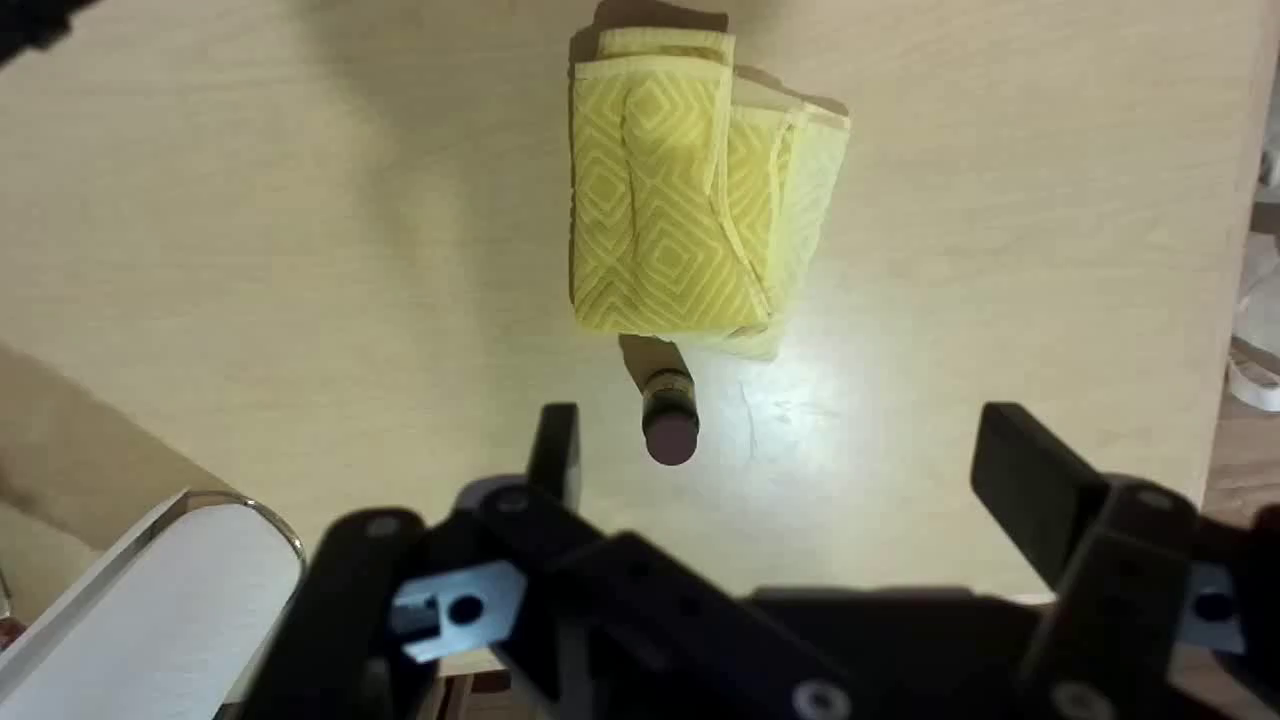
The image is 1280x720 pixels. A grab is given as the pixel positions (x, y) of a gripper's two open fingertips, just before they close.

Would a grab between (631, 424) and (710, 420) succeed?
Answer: Yes

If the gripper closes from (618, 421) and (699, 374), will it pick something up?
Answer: No

